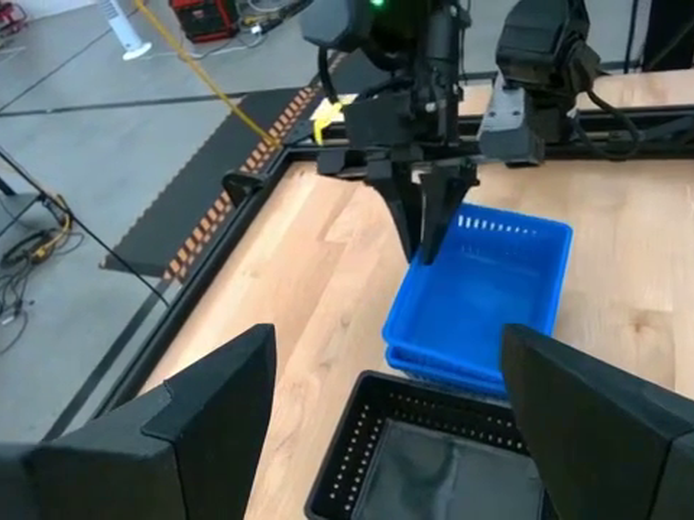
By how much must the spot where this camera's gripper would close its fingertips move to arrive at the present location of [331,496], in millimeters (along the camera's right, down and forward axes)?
(-21, 144, 213)

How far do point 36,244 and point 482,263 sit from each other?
2.641 meters

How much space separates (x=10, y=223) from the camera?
2.498 m

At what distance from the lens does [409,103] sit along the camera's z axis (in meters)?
0.307

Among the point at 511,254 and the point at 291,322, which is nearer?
the point at 511,254

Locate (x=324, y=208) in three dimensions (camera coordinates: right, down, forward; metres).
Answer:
(-0.030, -0.068, 0.620)

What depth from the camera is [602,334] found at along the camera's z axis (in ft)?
1.290

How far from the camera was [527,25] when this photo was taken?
0.445 m

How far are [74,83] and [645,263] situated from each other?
5059mm

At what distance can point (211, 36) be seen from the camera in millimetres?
3946

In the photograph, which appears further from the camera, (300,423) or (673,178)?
(673,178)

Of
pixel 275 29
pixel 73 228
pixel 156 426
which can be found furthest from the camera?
pixel 275 29

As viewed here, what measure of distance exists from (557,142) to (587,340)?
0.253 meters

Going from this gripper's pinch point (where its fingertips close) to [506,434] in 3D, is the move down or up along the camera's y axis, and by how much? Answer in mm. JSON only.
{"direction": "down", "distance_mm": 104}

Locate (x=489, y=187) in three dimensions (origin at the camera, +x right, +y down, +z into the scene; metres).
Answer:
(0.168, -0.086, 0.554)

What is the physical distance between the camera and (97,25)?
5.189m

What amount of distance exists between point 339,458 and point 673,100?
561mm

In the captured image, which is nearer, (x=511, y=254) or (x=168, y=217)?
(x=511, y=254)

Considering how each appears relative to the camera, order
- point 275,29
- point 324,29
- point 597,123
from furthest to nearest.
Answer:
point 275,29
point 597,123
point 324,29

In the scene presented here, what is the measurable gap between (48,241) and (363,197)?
7.923ft

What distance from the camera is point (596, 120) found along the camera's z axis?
1.819 feet

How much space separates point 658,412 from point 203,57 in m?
4.239

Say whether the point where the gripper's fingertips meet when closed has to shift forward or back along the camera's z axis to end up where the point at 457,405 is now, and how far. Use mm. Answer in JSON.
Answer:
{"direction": "forward", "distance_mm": 223}

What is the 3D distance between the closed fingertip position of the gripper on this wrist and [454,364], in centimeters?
24.4

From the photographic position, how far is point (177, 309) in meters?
0.546

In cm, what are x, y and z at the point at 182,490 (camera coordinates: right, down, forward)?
(-2.1, 3.0, 6.0)

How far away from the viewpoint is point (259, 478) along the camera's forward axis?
0.393 m
